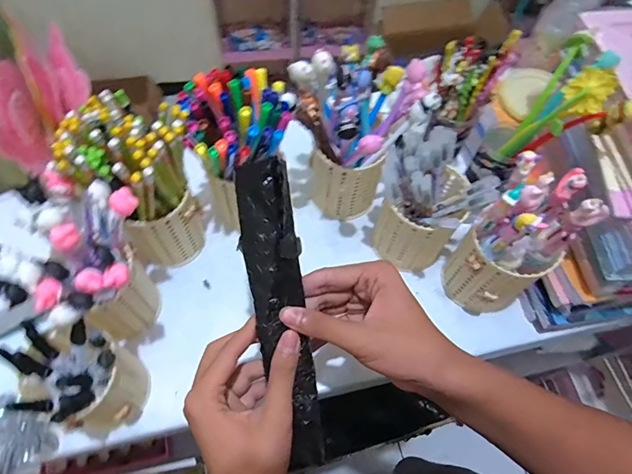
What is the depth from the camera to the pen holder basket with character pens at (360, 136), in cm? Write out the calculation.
Edges: (356, 45), (356, 217)
True size across the view ≈ 18.7 cm
Size in pixels = 217 - 45 = 172 px
Focal length ≈ 410 px
Distance from the camera = focal length · true size / size in pixels = 410 · 18.7 / 172 = 44.6 cm
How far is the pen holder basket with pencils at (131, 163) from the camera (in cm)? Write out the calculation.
Edges: (167, 103), (167, 267)
True size across the view ≈ 17.1 cm
Size in pixels = 267 - 103 = 164 px
Distance from the camera = focal length · true size / size in pixels = 410 · 17.1 / 164 = 42.8 cm
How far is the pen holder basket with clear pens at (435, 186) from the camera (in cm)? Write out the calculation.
Edges: (456, 145), (371, 235)
True size across the view ≈ 13.4 cm
Size in pixels = √((456 - 371)² + (235 - 145)²) = 124 px
Distance from the camera = focal length · true size / size in pixels = 410 · 13.4 / 124 = 44.3 cm
